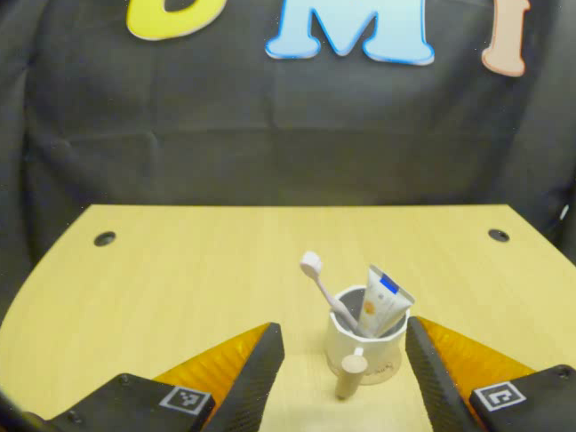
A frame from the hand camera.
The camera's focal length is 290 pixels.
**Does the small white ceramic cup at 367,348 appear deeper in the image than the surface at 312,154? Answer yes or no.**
no

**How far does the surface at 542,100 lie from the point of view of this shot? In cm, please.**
43.1 centimetres

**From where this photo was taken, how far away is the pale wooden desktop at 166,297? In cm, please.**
38.0 centimetres

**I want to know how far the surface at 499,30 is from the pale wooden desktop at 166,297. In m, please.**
0.911 metres

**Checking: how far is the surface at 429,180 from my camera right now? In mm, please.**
627 millimetres

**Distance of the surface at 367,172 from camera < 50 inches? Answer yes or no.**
yes

